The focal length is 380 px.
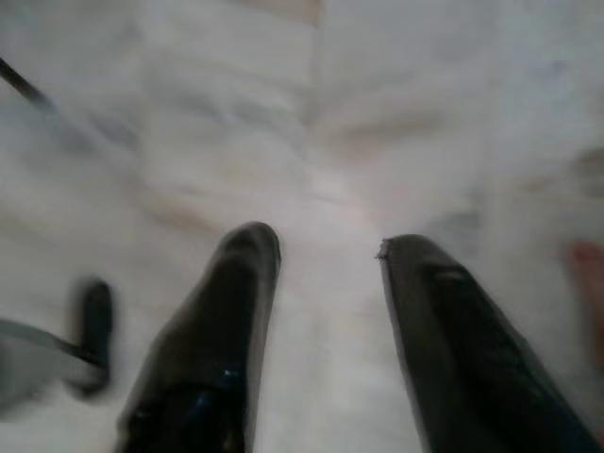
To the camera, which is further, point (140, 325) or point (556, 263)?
point (556, 263)

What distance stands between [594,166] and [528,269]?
24.6 centimetres

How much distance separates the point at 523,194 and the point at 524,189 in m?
0.011

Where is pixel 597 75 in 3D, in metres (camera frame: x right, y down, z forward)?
(0.587, -0.298, 0.754)

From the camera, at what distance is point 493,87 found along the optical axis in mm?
740

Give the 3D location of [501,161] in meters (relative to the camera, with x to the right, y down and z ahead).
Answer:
(0.395, -0.124, 0.751)

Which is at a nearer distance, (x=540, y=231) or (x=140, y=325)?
(x=140, y=325)

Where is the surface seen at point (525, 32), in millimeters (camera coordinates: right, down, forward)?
(438, -377, 742)

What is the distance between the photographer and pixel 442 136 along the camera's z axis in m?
0.733

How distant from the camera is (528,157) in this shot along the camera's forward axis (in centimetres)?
75.5

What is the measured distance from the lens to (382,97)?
711mm

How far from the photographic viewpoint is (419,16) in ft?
2.380

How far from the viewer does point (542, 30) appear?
74.5 centimetres

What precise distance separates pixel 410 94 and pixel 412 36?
114 millimetres

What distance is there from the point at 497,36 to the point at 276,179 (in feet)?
1.709

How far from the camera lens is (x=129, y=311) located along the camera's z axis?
2.150 ft

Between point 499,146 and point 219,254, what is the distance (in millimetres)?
800

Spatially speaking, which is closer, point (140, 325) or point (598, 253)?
point (140, 325)

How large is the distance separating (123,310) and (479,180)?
70.7 cm

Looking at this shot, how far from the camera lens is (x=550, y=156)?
759 millimetres

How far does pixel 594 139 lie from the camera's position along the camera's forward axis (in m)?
0.761
